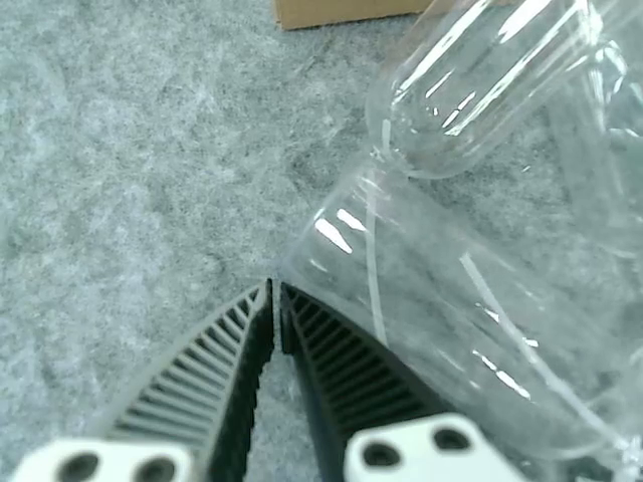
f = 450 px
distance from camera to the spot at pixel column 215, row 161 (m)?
about 0.167 m

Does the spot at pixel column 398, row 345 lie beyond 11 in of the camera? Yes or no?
no

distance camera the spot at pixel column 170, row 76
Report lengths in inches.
about 6.9 in

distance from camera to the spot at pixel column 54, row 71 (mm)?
about 178 mm

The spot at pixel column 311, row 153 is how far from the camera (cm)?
about 16.5 cm

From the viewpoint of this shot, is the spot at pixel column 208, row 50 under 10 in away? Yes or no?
yes

